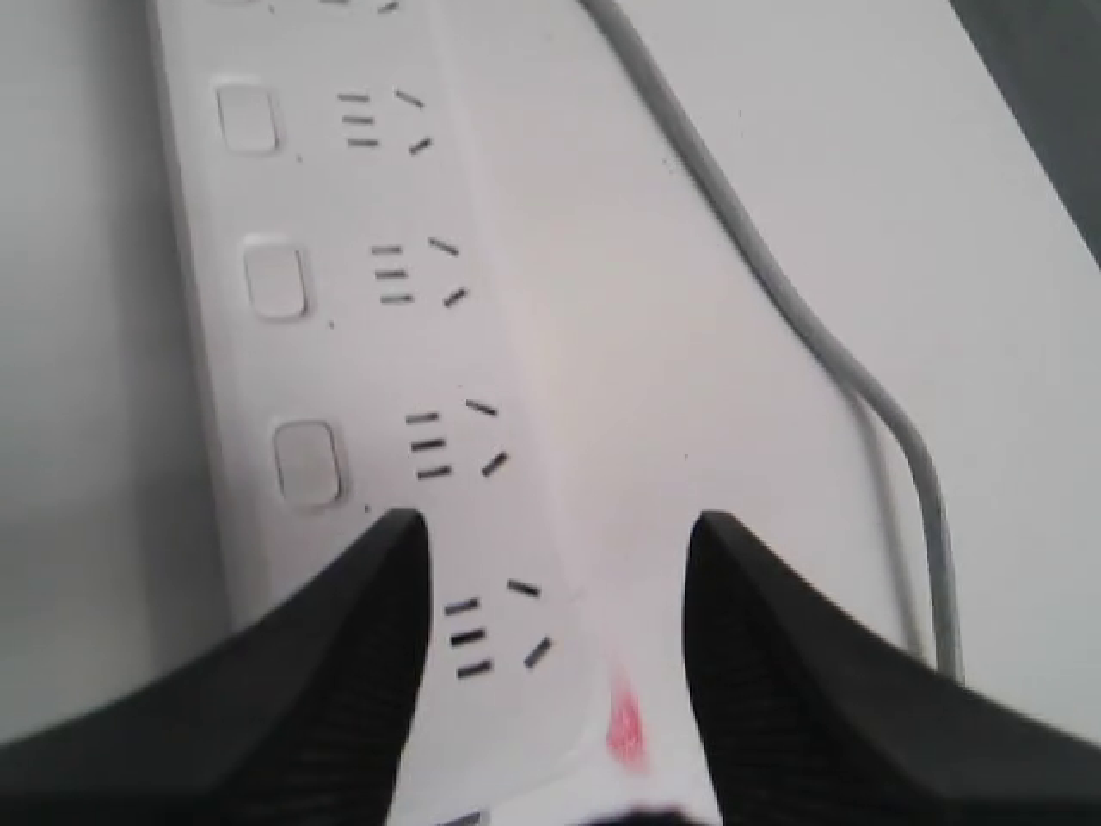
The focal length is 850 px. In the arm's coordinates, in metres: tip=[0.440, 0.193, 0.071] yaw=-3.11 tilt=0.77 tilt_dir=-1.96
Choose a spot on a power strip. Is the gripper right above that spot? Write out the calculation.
Power strip: at (362, 386)
Where the gripper would land: (436, 630)
Offset right in the image ≈ -0.019 m
Offset up in the image ≈ 0.051 m
Image right, in the arm's axes = (cos(yaw), sin(yaw)) = (cos(-3.11), sin(-3.11)) = (-1.000, -0.032)
Image up, in the arm's axes = (-sin(yaw), cos(yaw)) = (0.032, -1.000)
Move = offset right × image right + offset up × image up = -0.019 × (-1.000, -0.032) + 0.051 × (0.032, -1.000) = (0.021, -0.050) m
Target = tip + move = (0.440, 0.193) + (0.021, -0.050) = (0.461, 0.143) m
Length of the move = √(0.021² + (-0.050)²) = 0.054 m
Lined up (within 0.02 m)? 0.054 ≥ 0.02, so no
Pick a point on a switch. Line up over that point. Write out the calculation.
Switch: at (303, 443)
Where the gripper would land: (436, 630)
Offset right in the image ≈ -0.030 m
Offset up in the image ≈ 0.037 m
Image right, in the arm's axes = (cos(yaw), sin(yaw)) = (cos(-3.11), sin(-3.11)) = (-1.000, -0.032)
Image up, in the arm's axes = (-sin(yaw), cos(yaw)) = (0.032, -1.000)
Move = offset right × image right + offset up × image up = -0.030 × (-1.000, -0.032) + 0.037 × (0.032, -1.000) = (0.031, -0.036) m
Target = tip + move = (0.440, 0.193) + (0.031, -0.036) = (0.471, 0.157) m
Length of the move = √(0.031² + (-0.036)²) = 0.048 m
Lined up before moving (within 0.02 m)? 0.048 ≥ 0.02, so no
